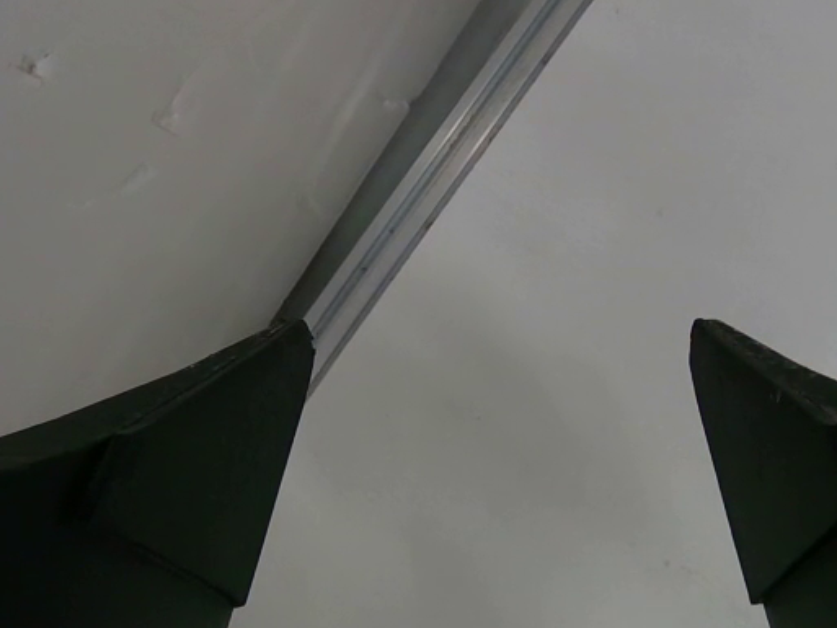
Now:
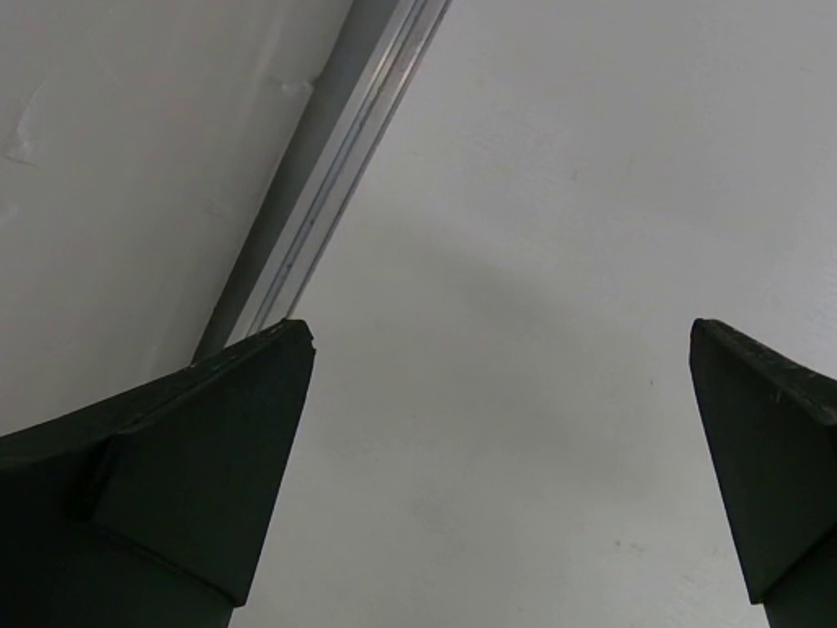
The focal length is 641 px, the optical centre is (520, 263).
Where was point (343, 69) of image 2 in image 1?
[440, 95]
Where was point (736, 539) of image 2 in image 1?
on the gripper
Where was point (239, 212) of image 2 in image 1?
[324, 212]
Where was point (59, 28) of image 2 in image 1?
[226, 19]
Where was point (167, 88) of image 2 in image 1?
[294, 87]
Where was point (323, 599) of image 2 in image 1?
[363, 588]
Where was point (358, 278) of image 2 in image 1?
[440, 282]
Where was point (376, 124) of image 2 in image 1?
[474, 145]
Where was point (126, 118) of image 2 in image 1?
[256, 107]
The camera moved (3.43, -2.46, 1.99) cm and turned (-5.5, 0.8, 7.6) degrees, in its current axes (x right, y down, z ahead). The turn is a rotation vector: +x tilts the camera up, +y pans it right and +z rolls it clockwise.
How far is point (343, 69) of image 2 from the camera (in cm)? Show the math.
Same point in image 1: (440, 95)
Lens distortion: small
Corrected for the turn = (440, 95) rotated by (5.5, -0.8, -7.6) degrees = (402, 40)
Shift in x = 402 - 343 = 59 px
Pixels from centre = 402 - 520 = -118 px
Depth = (focal length * move right - pixels from centre * move ahead) / shift = (641 * 3.43 - (-118) * 1.99) / 59 = (2198.63 - (-234.82)) / 59 = 2433.45 / 59 = 41.2 cm
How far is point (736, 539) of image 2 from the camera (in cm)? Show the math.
Same point in image 1: it moves with the camera, so can't triangulate
Estimated depth: about 12.1 cm
